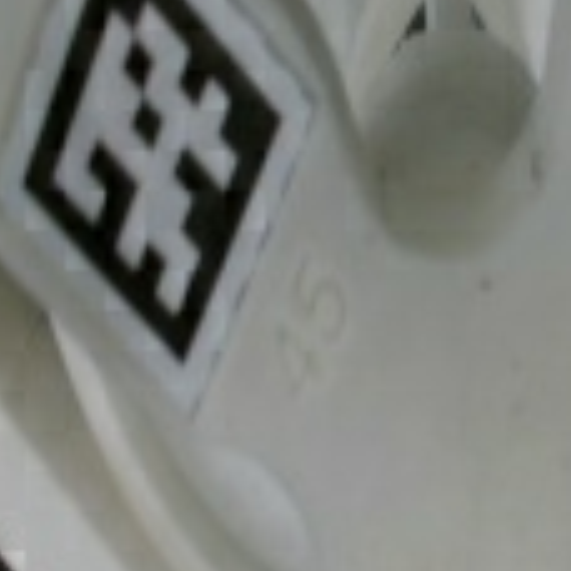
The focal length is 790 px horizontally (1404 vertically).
Q1. Please determine how far apart the spot at pixel (282, 543) and the spot at pixel (207, 72) are. [inches] Answer in a sentence.
A1. The estimated distance from the spot at pixel (207, 72) to the spot at pixel (282, 543) is 6.1 inches.

Q2. Check which of the spot at pixel (207, 72) and the spot at pixel (212, 503) is farther from the camera. Answer in a sentence.
A2. Out of the spot at pixel (207, 72) and the spot at pixel (212, 503), the one further from the camera is the spot at pixel (212, 503).

Q3. Looking at this photo, what's the depth of the spot at pixel (282, 543)? [inches] Answer in a sentence.
A3. The camera sees the spot at pixel (282, 543) at a depth of 8.9 inches.

Q4. Roughly how far is the spot at pixel (212, 503) from the spot at pixel (262, 488) in the actual scene? [inches] Answer in a sentence.
A4. Taking depth into account, the spot at pixel (212, 503) and the spot at pixel (262, 488) are 0.5 inches apart.

Q5. Pick the nearer of the spot at pixel (242, 177) and the spot at pixel (262, 488). Answer in a sentence.
A5. Comparing the spot at pixel (242, 177) and the spot at pixel (262, 488), the smaller distance from the camera belongs to the spot at pixel (242, 177).

Q6. How far is the spot at pixel (333, 388) from where the picture was taken? [inches] Answer in a sentence.
A6. The camera is separated from the spot at pixel (333, 388) by 3.4 inches.

Q7. How far from the camera would you say the spot at pixel (568, 558) is? [inches] Answer in a sentence.
A7. Looking through the camera, the spot at pixel (568, 558) is about 3.4 inches away.

